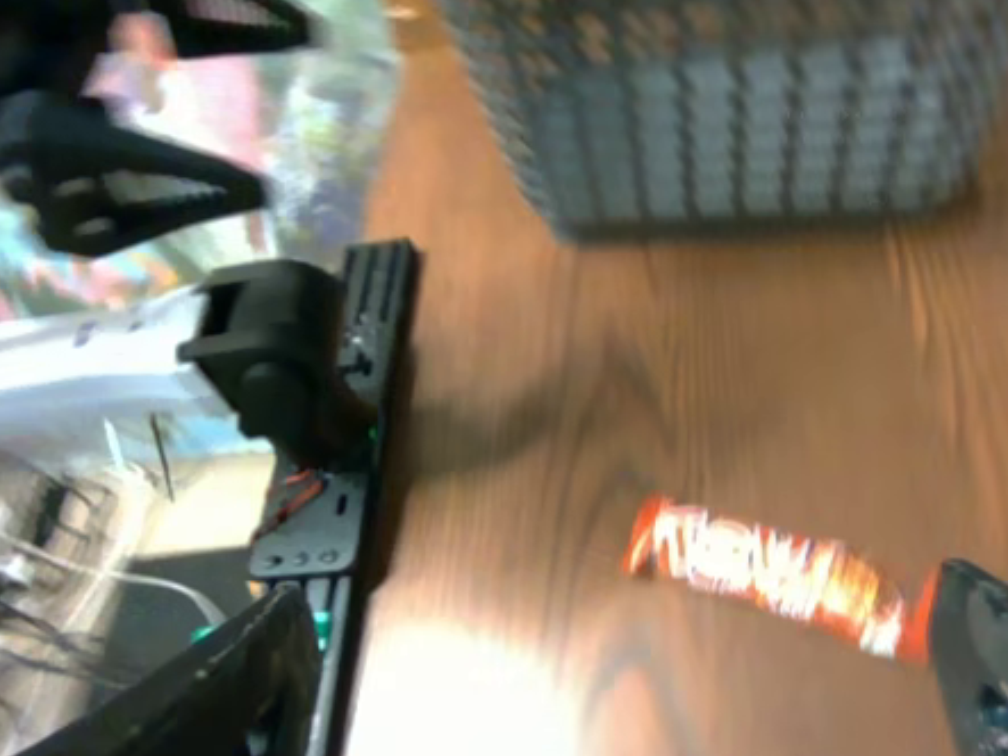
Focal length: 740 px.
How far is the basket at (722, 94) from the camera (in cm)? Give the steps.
True size ≈ 34.5 cm
Opposite edges: (483, 101), (1000, 101)
Size in the image = 1000 - 483 = 517 px
Depth = focal length · true size / size in the image = 740 · 34.5 / 517 = 49.4 cm
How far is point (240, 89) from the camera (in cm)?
93.1
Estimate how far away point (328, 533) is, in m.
0.473
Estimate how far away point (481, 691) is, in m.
0.427
